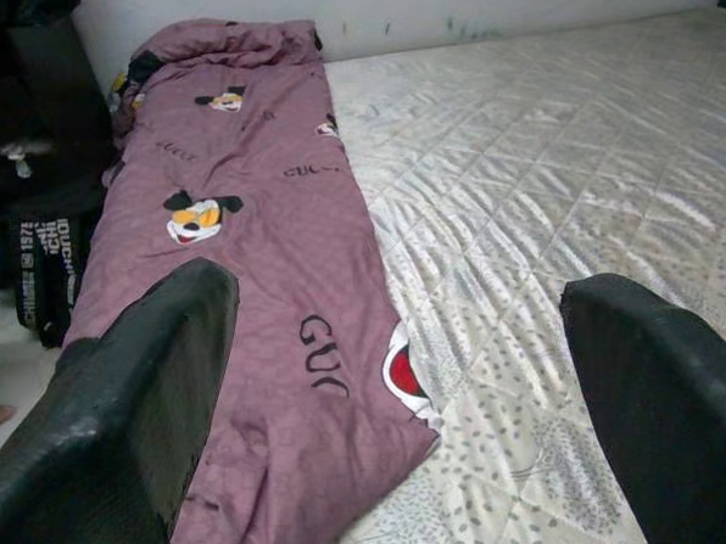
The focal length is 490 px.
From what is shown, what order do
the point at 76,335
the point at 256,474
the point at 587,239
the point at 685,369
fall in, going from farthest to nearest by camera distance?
1. the point at 587,239
2. the point at 76,335
3. the point at 256,474
4. the point at 685,369

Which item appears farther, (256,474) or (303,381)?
(303,381)

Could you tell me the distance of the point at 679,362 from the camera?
0.226 ft

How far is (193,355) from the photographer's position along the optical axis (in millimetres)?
78

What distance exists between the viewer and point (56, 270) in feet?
3.466

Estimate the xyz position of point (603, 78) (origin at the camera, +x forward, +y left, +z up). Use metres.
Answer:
(1.163, -0.565, 0.455)

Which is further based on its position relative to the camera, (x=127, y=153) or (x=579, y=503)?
(x=127, y=153)

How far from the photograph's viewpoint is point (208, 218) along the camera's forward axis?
2.558 ft

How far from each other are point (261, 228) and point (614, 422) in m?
0.697

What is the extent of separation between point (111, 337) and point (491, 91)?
3.924ft

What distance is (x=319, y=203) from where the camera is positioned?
78.4 centimetres

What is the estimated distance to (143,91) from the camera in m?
1.221

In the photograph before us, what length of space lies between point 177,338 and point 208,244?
69.1 centimetres

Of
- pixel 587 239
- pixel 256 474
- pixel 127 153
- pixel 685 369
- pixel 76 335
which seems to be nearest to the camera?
pixel 685 369

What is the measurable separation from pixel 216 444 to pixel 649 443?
0.439 metres

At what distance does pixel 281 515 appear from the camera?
0.366 m

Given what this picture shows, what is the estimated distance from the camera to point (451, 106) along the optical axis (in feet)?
3.563

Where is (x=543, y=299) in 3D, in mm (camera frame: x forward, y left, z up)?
(612, -222, -34)

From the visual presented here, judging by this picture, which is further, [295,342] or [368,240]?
[368,240]

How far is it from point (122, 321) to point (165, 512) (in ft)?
0.092

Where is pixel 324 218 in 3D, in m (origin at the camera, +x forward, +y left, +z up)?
(0.748, 0.058, 0.081)

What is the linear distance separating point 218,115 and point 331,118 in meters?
0.251

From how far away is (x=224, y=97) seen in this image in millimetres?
1132
